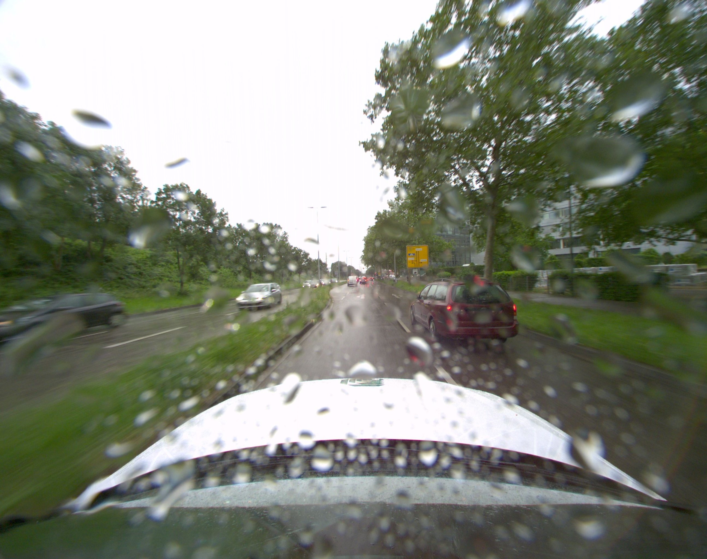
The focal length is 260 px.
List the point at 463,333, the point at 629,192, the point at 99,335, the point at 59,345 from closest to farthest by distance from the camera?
the point at 463,333
the point at 59,345
the point at 99,335
the point at 629,192

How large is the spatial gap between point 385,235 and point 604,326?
32.8 metres

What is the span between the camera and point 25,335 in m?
8.48

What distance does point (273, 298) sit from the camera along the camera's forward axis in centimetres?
1547

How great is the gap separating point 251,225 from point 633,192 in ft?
131

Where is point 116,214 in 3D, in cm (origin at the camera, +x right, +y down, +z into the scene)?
(-2124, -544, 2319)

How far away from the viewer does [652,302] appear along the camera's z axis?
12.8m

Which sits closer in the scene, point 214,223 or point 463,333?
point 463,333

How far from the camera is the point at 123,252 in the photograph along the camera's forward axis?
1215 inches

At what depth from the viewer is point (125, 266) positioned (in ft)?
90.7

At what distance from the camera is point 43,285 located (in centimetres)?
1866

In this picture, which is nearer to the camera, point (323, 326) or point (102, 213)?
point (323, 326)

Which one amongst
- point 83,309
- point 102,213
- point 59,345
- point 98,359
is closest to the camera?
point 98,359

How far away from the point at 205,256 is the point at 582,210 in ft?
87.9

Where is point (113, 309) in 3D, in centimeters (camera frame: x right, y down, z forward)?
(-993, 125, 1074)

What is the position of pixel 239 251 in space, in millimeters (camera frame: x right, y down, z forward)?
(-17151, -3782, 38272)

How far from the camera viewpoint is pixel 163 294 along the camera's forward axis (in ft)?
84.0

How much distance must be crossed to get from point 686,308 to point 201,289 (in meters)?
38.0

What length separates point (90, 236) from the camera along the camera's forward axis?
74.1 ft

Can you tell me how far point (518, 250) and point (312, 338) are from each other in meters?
36.2

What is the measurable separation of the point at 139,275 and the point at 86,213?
29.0 ft

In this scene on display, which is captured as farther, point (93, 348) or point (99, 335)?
point (99, 335)

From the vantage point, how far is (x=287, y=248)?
5341 centimetres
